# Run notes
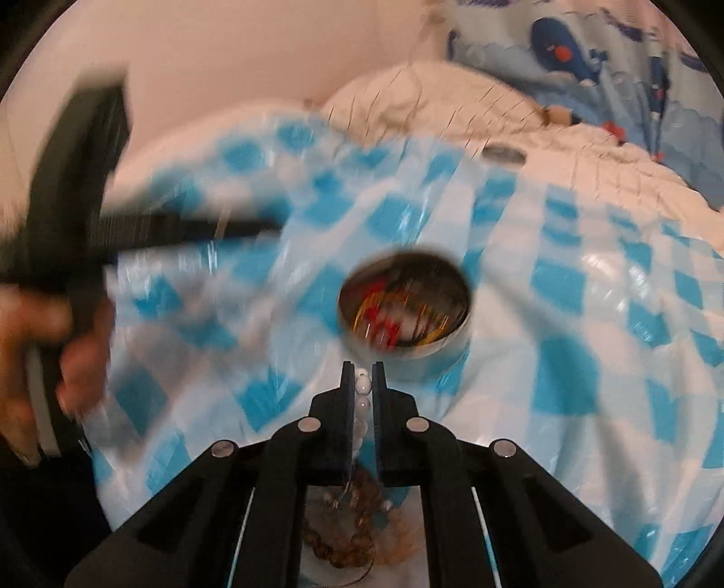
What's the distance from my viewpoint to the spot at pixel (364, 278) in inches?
Roughly 8.9 in.
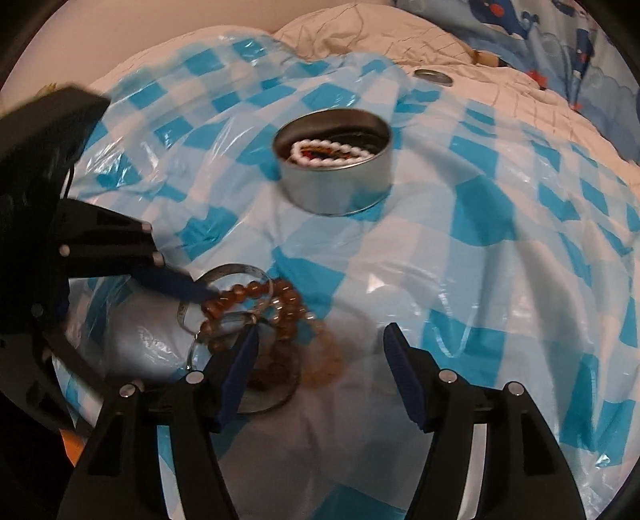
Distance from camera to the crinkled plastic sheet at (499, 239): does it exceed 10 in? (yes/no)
No.
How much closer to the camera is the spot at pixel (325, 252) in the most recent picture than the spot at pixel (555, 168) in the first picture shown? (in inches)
10.3 in.
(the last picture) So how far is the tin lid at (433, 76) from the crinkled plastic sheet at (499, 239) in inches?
Roughly 22.5 in.
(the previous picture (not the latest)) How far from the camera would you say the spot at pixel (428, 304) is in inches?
Roughly 9.0 in.
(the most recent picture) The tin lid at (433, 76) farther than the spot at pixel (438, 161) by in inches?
Roughly 9.3 in.
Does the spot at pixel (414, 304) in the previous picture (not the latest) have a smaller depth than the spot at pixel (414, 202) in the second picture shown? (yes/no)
No.
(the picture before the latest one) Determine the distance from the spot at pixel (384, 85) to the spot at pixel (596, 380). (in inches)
Roughly 31.7 in.
